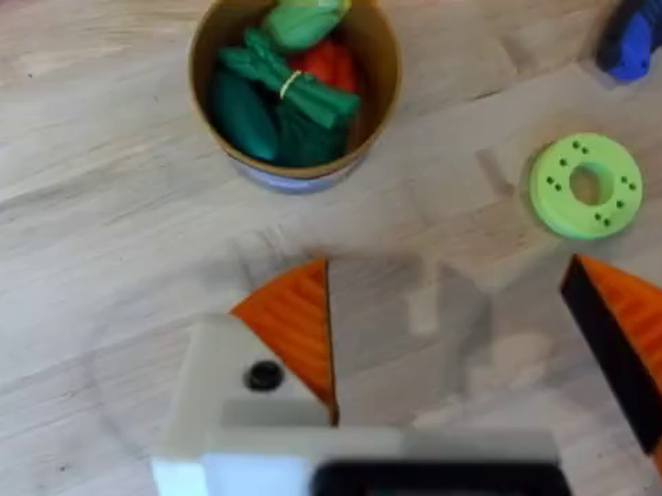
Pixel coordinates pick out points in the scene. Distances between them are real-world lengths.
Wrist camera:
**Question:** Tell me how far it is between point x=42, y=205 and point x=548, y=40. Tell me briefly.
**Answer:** Around 17.7 in.

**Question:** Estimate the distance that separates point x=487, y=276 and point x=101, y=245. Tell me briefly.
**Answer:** That's roughly 12.3 in.

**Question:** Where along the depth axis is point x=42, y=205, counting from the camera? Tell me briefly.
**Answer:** Estimated at 15.7 in.

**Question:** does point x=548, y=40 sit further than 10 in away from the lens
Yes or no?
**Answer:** yes

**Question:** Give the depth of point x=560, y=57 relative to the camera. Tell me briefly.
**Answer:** Somewhere near 17.4 in.

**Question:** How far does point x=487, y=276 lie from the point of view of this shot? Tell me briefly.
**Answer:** 16.3 in or so.

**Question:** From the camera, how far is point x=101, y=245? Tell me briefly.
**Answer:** Point x=101, y=245 sits about 15.6 in away.

